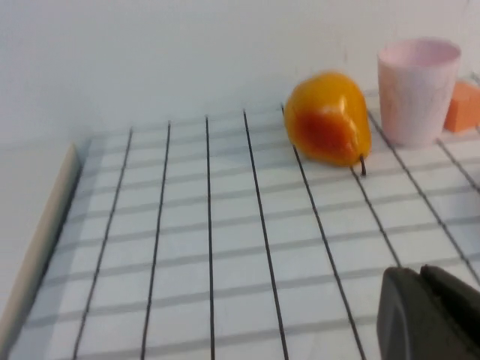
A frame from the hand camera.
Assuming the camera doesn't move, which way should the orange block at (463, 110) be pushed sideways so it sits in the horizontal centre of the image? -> left
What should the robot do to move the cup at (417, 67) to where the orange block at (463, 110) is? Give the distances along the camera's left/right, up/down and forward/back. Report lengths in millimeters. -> right 73, down 30, forward 62
